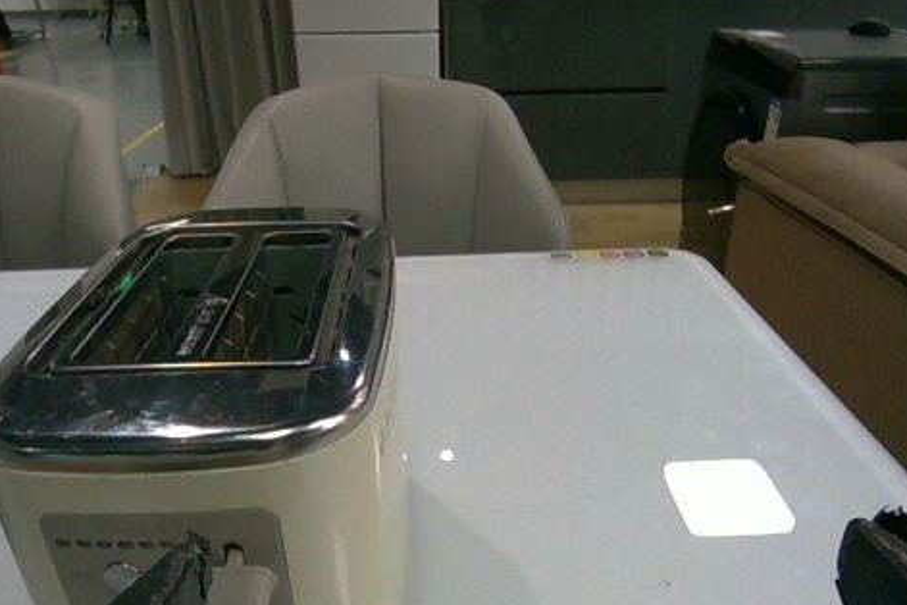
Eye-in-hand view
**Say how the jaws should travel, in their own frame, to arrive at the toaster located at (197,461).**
85 mm to the left / 81 mm down / 127 mm forward.

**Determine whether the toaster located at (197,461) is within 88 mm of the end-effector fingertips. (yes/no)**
No.

